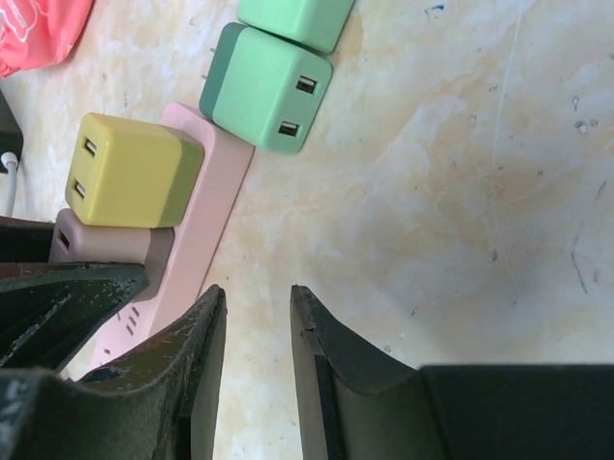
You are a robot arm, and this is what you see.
1. Splitting the image with a vertical line between the yellow plug at pixel (x=136, y=159) and the teal plug at pixel (x=269, y=77), is the teal plug at pixel (x=269, y=77) in the left or right part?
right
2. Does the left side of the frame lie nearer to the yellow plug at pixel (x=136, y=159) than the right side does?
yes
3. Where would you grab the pink power strip at pixel (x=149, y=315), its left or right side, to pull it in toward the middle of the image?
right
4. From the camera's view, which of left or right makes the statement 'the teal plug at pixel (x=269, y=77) lies to the ___ of the pink power strip at pixel (x=149, y=315)' true?
right
